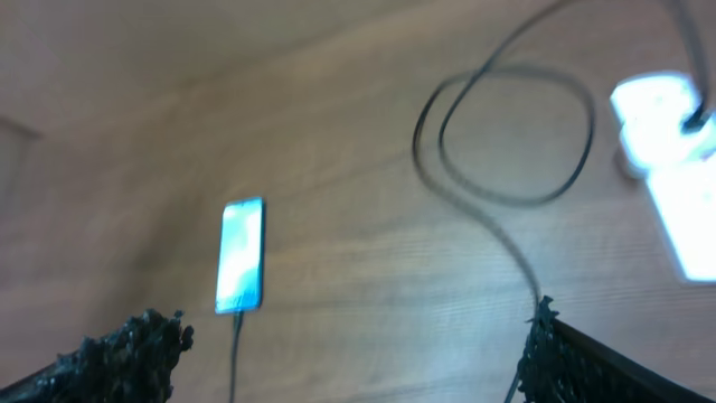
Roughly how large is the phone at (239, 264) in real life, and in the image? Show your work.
Physical size ≈ 16.4 cm
Opposite edges: (237, 311), (243, 200)
Apparent size = sqrt((243 - 237)^2 + (311 - 200)^2) = 111 px
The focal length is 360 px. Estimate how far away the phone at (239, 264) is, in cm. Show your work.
Depth = focal length * physical size / apparent size = 360 * 16.4 / 111 = 53.2 cm
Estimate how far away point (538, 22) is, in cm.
48.2
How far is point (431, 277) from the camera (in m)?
0.420
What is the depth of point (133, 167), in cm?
71.4
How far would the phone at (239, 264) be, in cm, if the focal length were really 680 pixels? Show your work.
Depth = focal length * physical size / apparent size = 680 * 16.4 / 111 = 100.5 cm
